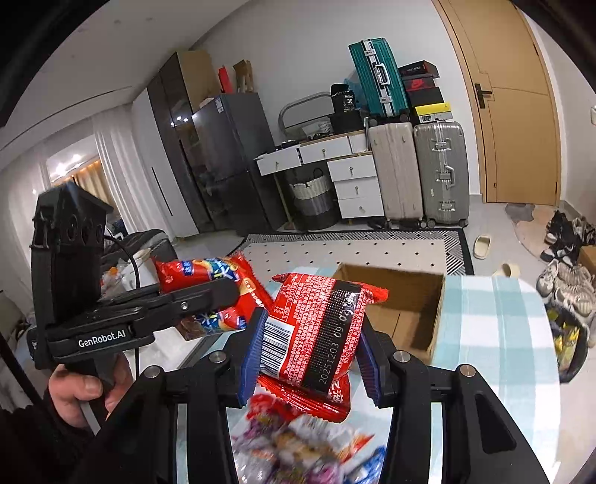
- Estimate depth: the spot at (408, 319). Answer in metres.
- Approx. 0.407 metres.
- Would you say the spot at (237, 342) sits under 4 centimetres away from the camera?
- No.
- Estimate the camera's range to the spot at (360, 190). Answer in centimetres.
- Approx. 180.3 centimetres.
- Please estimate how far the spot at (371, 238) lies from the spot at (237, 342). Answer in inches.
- Approx. 70.4 inches.
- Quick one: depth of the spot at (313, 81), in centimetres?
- Approx. 185.4 centimetres.
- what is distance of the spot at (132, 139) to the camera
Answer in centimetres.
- Approx. 255.4 centimetres.
